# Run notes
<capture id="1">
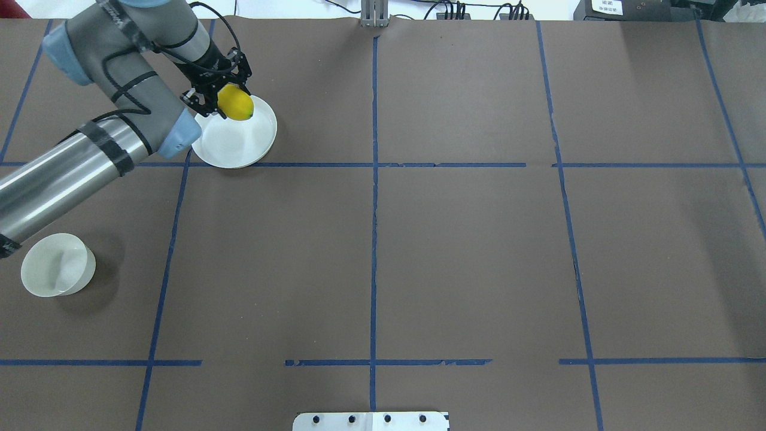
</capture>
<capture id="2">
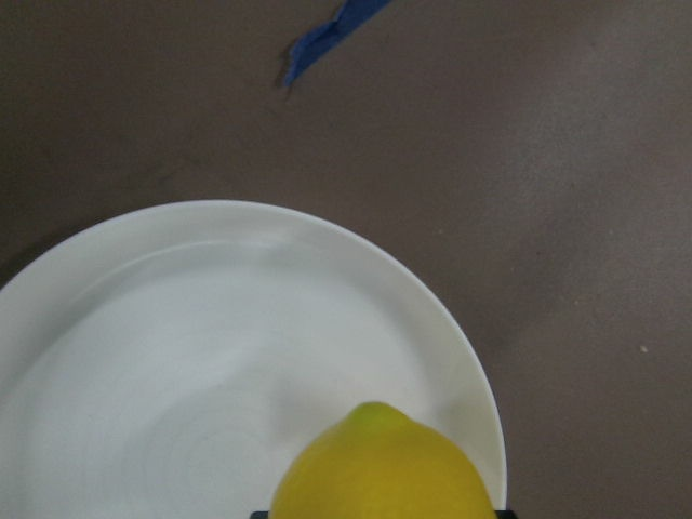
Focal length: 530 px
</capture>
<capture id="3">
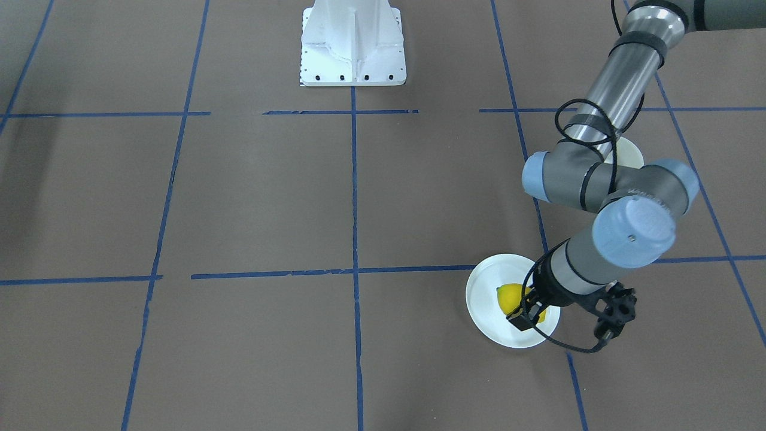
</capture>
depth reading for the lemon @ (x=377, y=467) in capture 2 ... 0.161 m.
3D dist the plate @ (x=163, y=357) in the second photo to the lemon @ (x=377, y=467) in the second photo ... 0.087 m.
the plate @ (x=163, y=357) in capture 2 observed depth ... 0.188 m.
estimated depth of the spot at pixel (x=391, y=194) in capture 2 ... 0.206 m.
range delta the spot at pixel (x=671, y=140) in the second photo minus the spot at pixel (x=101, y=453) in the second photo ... 0.031 m.
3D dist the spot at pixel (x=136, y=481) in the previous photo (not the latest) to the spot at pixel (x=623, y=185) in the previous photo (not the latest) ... 0.218 m.
